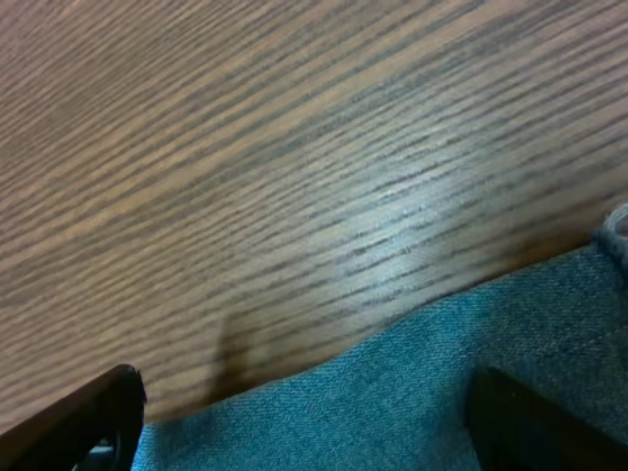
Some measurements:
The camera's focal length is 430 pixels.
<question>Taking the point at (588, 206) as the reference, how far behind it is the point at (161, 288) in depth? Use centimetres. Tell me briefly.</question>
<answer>I'd say 3.9 centimeters.</answer>
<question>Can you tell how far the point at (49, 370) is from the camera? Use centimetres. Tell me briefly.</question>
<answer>The camera is 15.0 centimeters from the point at (49, 370).</answer>
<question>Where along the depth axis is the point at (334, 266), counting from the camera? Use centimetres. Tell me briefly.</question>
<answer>11.5 centimeters.</answer>
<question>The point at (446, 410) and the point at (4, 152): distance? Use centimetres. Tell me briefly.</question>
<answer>The distance is about 18.1 centimeters.</answer>
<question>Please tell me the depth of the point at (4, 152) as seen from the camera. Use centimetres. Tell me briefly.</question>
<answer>16.3 centimeters from the camera.</answer>
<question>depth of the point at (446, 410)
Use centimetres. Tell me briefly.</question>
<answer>Maybe 10.0 centimeters.</answer>
